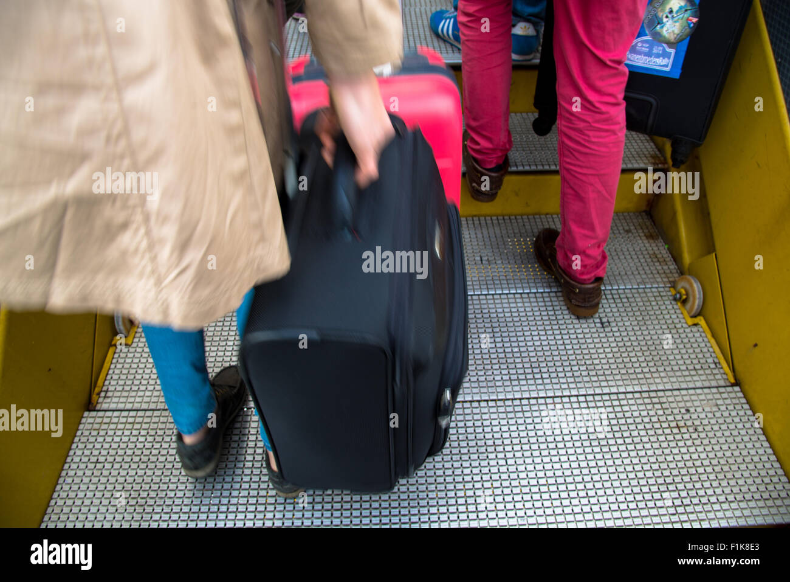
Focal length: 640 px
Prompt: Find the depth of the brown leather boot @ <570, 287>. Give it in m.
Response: 1.36 metres

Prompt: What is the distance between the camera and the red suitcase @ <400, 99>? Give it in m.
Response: 1.05 metres

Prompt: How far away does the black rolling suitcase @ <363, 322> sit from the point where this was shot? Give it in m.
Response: 0.76 metres

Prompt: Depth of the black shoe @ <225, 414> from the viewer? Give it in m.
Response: 1.17 metres

